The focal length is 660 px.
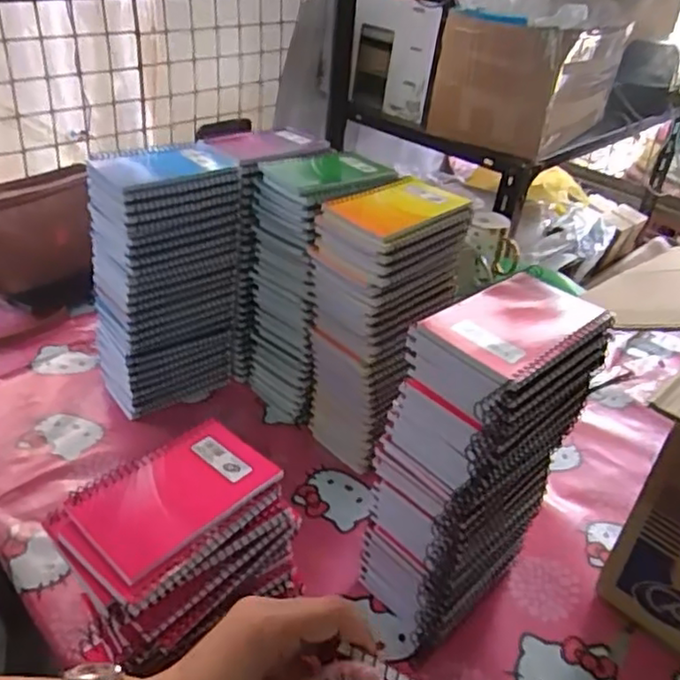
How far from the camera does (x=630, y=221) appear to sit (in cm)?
162.7

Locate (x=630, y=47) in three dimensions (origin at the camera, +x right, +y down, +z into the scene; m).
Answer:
(0.666, -0.673, 1.500)

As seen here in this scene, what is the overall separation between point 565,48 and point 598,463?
67.5cm

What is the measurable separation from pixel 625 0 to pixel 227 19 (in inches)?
26.95

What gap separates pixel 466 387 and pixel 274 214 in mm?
319

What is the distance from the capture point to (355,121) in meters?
1.334

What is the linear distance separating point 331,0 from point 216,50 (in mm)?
271

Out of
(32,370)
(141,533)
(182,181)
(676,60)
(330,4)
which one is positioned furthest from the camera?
(676,60)

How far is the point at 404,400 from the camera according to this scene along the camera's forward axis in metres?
0.493

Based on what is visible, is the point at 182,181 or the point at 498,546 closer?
the point at 498,546

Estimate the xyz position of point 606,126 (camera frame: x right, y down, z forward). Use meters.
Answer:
(0.565, -0.454, 1.396)

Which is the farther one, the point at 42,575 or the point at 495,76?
the point at 495,76

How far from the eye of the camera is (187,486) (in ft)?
1.550

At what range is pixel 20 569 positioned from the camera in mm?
591

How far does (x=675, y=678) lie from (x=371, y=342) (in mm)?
380

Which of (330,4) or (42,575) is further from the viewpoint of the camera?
(330,4)

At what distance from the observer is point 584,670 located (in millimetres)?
560

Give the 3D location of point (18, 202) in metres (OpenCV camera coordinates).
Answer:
(-0.442, -0.189, 0.886)

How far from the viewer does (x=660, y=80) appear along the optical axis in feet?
4.859

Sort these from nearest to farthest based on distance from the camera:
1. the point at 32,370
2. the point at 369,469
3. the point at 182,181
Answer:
the point at 182,181 → the point at 369,469 → the point at 32,370

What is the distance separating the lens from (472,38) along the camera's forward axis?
3.561 feet

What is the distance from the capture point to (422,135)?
1247mm

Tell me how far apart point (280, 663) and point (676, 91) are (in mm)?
1566
